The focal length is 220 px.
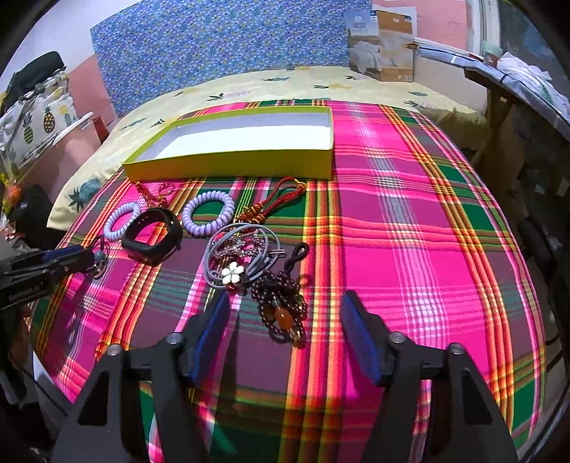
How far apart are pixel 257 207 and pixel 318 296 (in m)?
0.09

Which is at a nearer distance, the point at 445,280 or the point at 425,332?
the point at 425,332

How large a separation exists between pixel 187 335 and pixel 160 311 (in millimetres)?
78

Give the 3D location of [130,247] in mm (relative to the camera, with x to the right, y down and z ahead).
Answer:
(-133, 7, 157)

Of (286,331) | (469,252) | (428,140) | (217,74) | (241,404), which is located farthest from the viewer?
(217,74)

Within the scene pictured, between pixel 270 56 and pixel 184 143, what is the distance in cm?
131.6

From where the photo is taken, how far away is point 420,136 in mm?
281

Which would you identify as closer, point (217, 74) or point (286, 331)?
point (286, 331)

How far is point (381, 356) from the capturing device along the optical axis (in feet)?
0.21

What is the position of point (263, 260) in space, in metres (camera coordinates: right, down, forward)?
(-0.014, 0.015, 0.150)

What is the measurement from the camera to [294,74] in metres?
1.07

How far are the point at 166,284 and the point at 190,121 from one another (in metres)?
0.31

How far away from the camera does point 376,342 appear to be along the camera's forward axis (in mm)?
71

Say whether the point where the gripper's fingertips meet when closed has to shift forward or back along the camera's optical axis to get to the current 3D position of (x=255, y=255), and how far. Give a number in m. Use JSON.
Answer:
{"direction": "forward", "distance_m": 0.021}

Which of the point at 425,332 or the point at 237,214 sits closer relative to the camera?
the point at 425,332

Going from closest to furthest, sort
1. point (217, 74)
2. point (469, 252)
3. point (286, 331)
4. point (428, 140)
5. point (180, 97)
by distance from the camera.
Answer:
point (286, 331) → point (469, 252) → point (428, 140) → point (180, 97) → point (217, 74)

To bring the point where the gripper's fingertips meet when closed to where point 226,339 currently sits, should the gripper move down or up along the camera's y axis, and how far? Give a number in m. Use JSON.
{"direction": "down", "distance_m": 0.024}

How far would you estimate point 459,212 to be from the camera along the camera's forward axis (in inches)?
6.82

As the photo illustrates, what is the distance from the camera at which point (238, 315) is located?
13.1cm

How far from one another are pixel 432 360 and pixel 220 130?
392 millimetres

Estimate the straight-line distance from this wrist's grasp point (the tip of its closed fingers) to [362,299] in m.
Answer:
0.05

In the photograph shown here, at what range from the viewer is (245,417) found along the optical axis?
0.09m

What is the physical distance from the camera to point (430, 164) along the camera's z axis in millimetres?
228

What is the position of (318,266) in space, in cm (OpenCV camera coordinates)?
(2.4, 1.9, 15.0)

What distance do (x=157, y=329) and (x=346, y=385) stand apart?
125 millimetres

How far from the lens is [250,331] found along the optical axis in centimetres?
12.3

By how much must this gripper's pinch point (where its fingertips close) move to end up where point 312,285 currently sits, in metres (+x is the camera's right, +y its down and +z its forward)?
(0.018, -0.006, 0.012)
